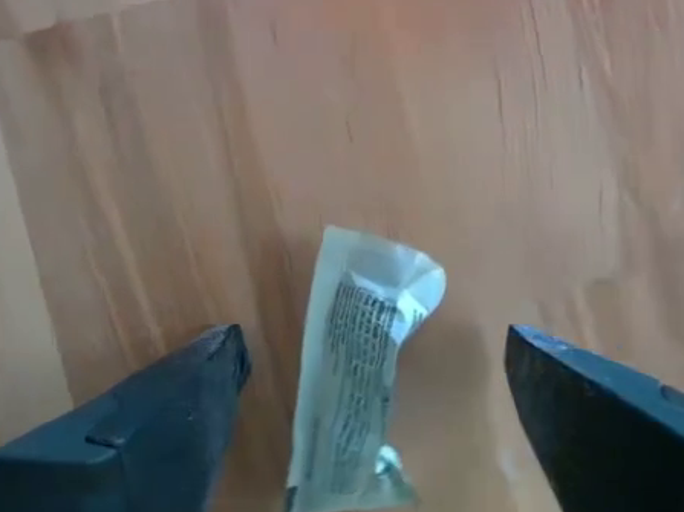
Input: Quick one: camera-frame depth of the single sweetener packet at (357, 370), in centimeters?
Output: Roughly 8.9 centimeters.
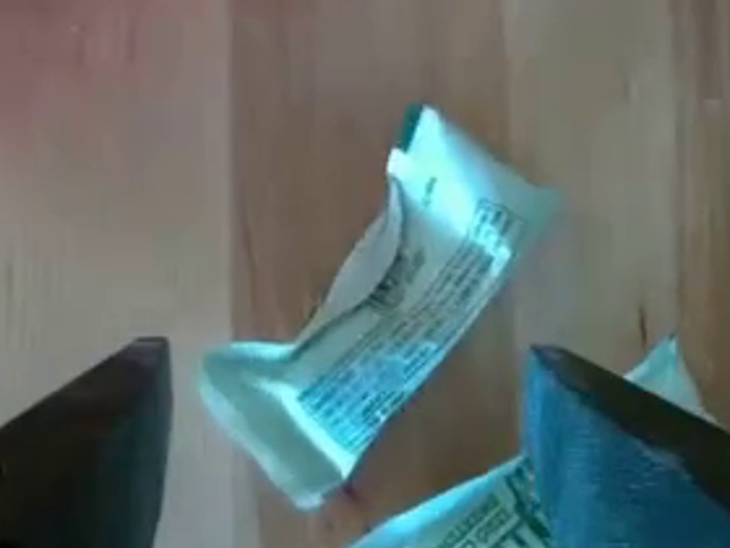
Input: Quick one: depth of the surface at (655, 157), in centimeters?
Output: Roughly 13.7 centimeters.
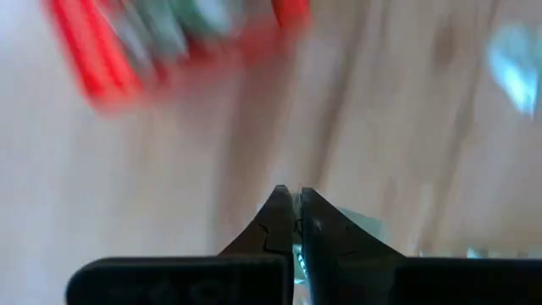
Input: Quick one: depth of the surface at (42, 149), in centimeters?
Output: Roughly 23.0 centimeters.
